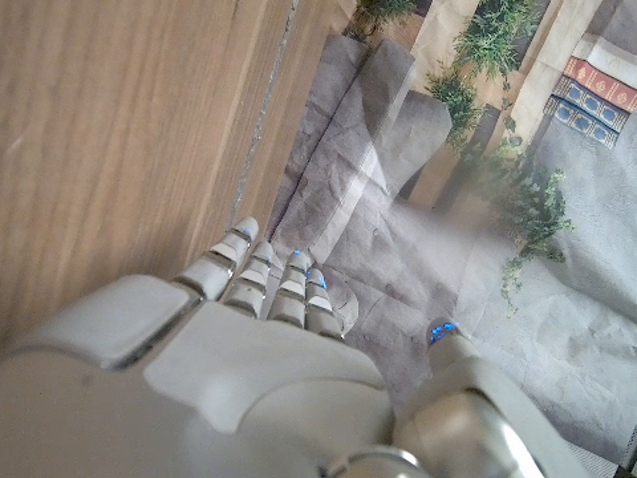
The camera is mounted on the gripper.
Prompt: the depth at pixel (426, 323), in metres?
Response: 0.574 metres

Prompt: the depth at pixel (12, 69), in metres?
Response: 0.076 metres

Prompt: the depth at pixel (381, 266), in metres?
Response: 0.571 metres

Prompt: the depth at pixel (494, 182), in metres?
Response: 0.547 metres

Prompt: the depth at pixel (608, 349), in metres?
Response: 0.590 metres

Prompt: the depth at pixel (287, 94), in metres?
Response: 0.379 metres

